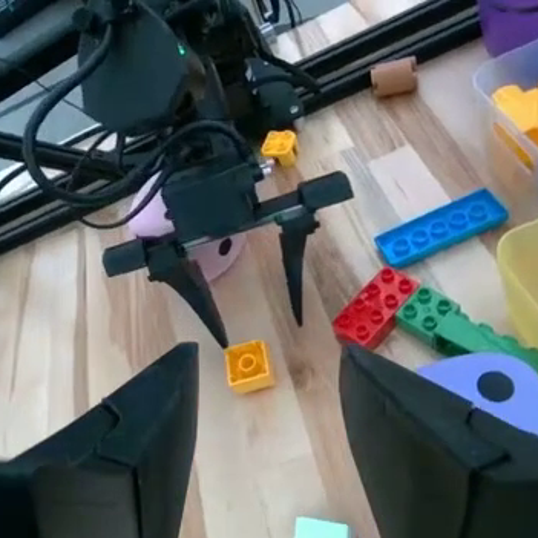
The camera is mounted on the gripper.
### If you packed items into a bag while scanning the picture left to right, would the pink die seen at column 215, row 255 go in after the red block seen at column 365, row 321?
no

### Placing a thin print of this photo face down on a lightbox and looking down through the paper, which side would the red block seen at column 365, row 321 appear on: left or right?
left

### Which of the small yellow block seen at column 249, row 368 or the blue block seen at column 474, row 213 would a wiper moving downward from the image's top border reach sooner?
the blue block

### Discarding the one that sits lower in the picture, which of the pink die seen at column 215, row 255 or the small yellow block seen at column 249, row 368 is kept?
the pink die

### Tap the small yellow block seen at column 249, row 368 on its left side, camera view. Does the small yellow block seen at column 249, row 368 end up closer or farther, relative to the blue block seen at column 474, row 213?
closer

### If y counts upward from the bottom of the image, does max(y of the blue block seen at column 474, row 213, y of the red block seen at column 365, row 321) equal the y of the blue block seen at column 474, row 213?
yes

